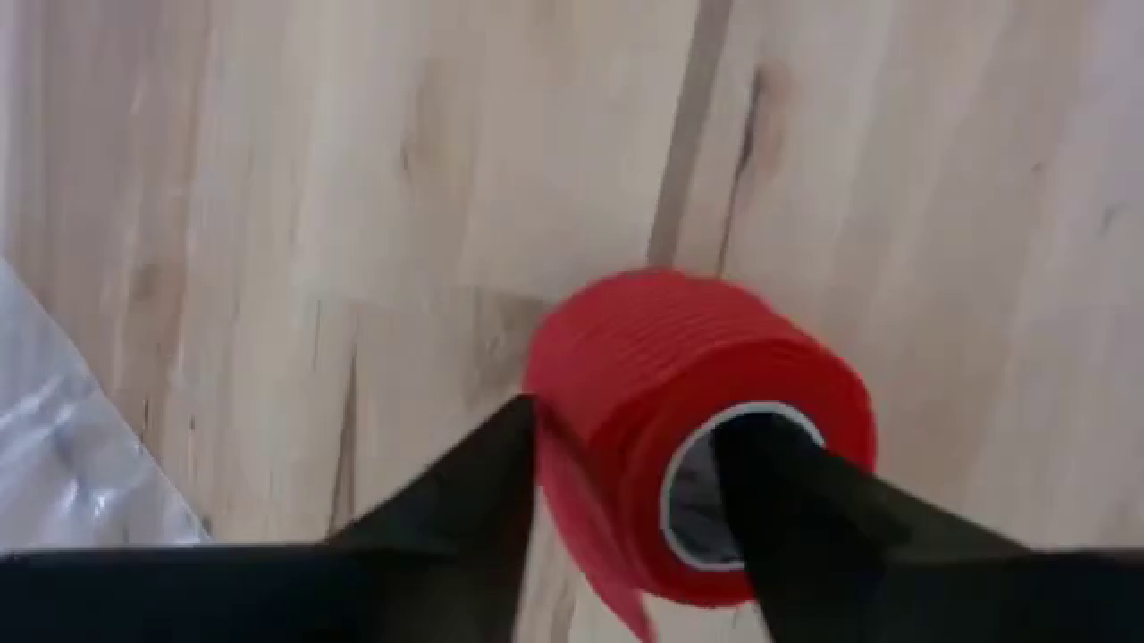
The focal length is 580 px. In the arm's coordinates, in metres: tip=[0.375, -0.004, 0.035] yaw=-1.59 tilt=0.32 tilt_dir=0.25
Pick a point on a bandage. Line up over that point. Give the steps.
Bandage: pixel (690, 384)
Going straight down, the gripper lands at: (632, 421)
Gap right in the image ≈ 0.008 m
Gap up in the image ≈ 0.011 m
Image right, in the arm's axes = (cos(yaw), sin(yaw)) = (cos(-1.59), sin(-1.59)) = (-0.019, -1.000)
Image up, in the arm's axes = (-sin(yaw), cos(yaw)) = (1.000, -0.019)
Move = gap right * image right + gap up * image up = 0.008 * (-0.019, -1.000) + 0.011 * (1.000, -0.019) = (0.011, -0.008) m
Target = tip + move = (0.375, -0.004) + (0.011, -0.008) = (0.386, -0.012) m
Length of the move = sqrt(0.011^2 + (-0.008)^2) = 0.014 m
Already lined up (within 0.02 m)? 0.014 < 0.02, so yes
